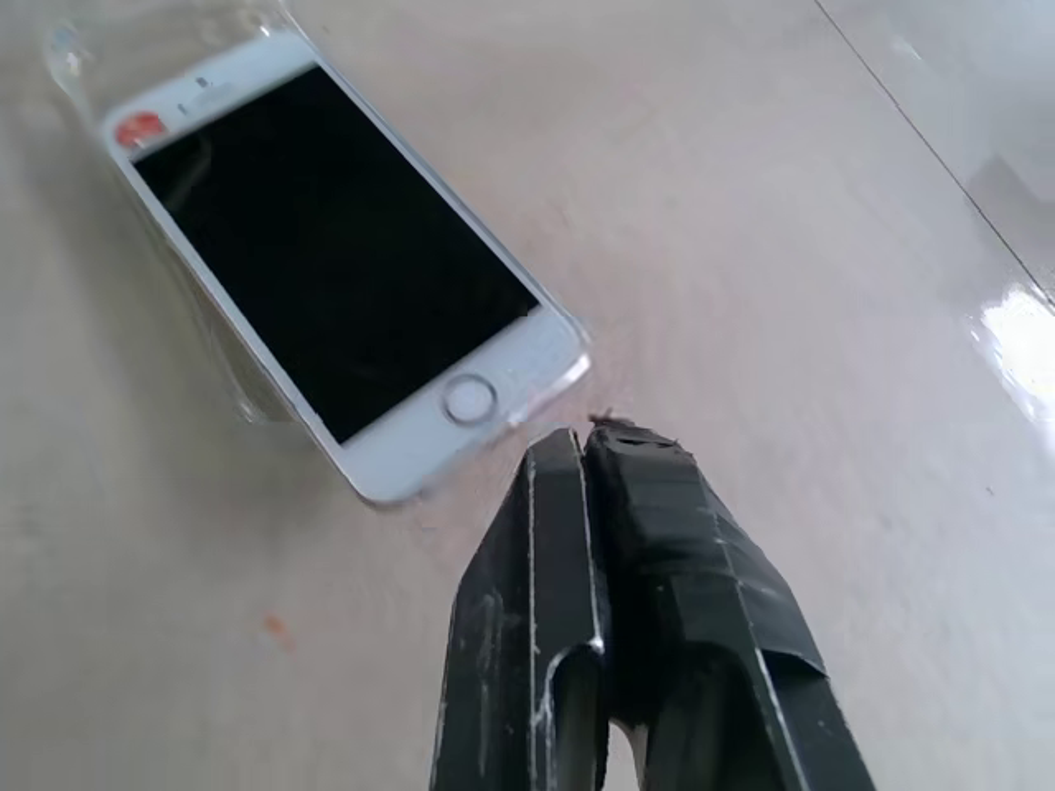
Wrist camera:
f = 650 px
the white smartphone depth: 6.4 inches.
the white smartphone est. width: 2.4 inches.
